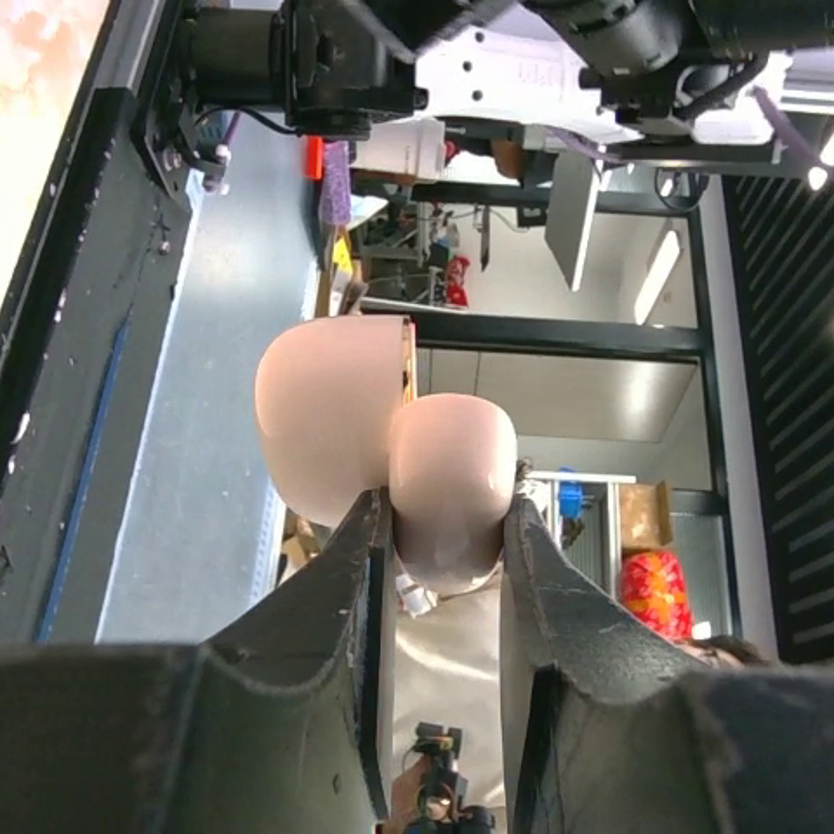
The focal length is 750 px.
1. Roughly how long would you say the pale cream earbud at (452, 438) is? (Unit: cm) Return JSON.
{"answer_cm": 3.6}
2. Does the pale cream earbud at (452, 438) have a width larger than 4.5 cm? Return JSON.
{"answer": false}
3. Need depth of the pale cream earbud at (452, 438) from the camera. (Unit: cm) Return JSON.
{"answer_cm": 12.4}
